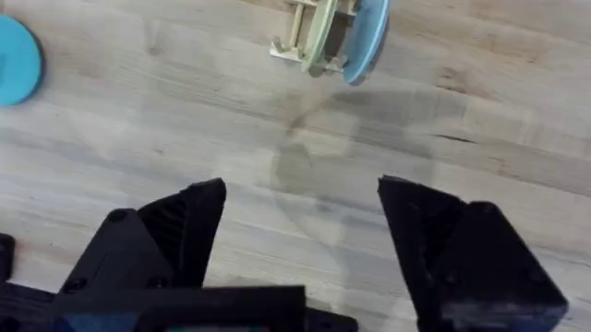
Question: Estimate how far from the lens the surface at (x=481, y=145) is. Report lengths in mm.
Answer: 439 mm

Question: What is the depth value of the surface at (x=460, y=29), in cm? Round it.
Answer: 42 cm

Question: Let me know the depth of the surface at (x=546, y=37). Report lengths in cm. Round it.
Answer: 42 cm

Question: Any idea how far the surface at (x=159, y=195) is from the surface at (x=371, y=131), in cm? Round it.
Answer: 30 cm

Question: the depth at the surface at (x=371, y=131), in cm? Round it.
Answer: 44 cm

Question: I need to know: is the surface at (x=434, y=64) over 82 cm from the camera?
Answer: nope

